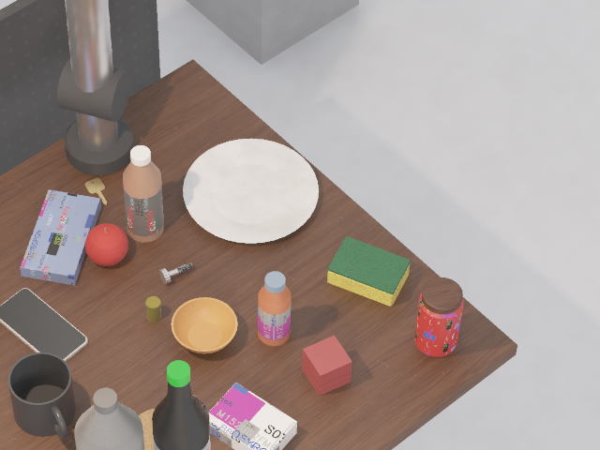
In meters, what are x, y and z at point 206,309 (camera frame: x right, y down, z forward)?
(-0.139, 0.127, 2.784)

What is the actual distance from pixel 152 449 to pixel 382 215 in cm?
127.3

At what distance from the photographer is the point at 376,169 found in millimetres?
3889

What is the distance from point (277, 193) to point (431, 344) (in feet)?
1.259

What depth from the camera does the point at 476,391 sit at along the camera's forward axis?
3551 millimetres

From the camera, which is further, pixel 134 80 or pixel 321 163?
pixel 321 163

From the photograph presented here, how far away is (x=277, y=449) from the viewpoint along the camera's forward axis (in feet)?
8.644

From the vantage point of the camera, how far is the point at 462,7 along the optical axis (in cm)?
419.1

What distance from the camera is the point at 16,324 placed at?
9.083 feet

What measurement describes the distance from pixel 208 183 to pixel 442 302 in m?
0.478

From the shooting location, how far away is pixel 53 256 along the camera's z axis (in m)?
2.830

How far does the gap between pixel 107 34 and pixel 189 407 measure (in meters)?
0.640

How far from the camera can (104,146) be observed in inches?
115.78

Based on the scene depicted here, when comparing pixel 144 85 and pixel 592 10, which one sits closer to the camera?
pixel 144 85

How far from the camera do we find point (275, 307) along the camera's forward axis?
2692mm

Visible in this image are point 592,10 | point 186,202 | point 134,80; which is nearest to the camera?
point 186,202

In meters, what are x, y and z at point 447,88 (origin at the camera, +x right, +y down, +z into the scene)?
(0.319, -0.295, 4.035)
